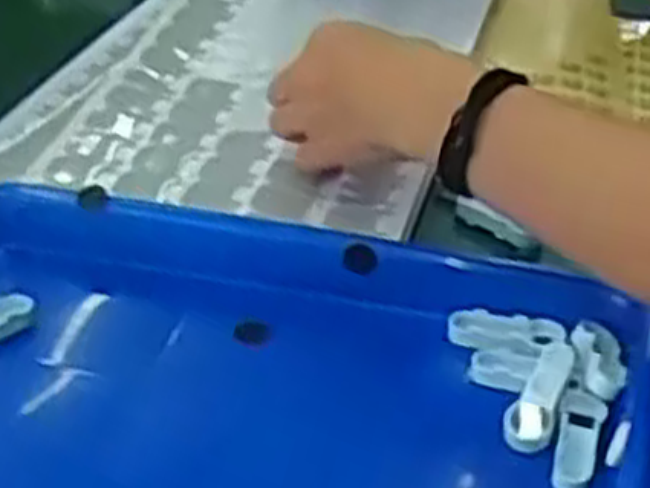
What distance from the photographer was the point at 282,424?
0.51 meters

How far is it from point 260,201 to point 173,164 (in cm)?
5.5

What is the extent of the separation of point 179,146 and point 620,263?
0.27 meters

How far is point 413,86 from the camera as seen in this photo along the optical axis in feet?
1.70

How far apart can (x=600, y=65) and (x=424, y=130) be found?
0.26m

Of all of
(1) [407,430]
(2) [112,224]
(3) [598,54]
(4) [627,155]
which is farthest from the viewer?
(3) [598,54]

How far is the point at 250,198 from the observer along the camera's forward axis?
59.6cm

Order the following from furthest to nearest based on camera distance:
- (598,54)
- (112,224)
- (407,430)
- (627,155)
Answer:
(598,54) → (112,224) → (407,430) → (627,155)

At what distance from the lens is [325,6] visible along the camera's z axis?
0.78 meters

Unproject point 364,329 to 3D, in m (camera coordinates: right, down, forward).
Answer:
(0.018, 0.038, 0.536)

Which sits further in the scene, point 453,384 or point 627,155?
point 453,384

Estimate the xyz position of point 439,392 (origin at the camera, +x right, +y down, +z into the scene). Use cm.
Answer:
(4.8, 6.3, 50.8)

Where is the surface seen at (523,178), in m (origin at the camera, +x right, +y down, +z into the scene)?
(0.078, -0.026, 0.477)

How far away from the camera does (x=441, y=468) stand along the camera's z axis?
0.48m

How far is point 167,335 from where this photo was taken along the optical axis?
0.53m

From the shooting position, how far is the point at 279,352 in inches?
20.75

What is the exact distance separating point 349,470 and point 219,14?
0.35m

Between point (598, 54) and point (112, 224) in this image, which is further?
point (598, 54)

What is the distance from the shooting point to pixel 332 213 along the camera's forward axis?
603 millimetres

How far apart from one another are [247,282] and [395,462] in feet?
0.36

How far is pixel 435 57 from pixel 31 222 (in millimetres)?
193

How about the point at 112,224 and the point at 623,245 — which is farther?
the point at 112,224

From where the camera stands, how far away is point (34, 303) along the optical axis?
53.4 cm
